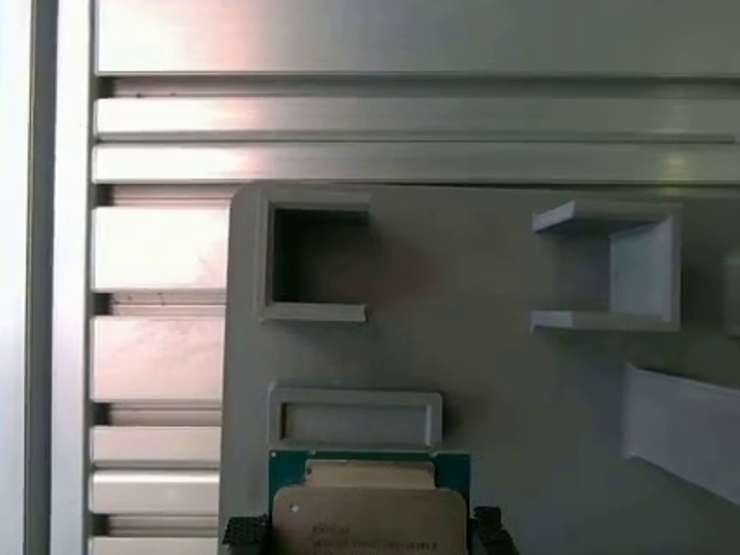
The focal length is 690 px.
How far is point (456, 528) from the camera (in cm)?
15.0
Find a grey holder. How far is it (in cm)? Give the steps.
Pixel: (635, 235)
Edges: (604, 328), (607, 201)
Size in the image = sqrt((607 - 604)^2 + (328 - 201)^2) = 127 px
Actual size ≈ 3.8 cm
Depth = focal length * actual size / size in the image = 690 * 3.8 / 127 = 20.6 cm
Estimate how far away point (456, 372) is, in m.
0.241
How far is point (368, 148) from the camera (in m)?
0.252
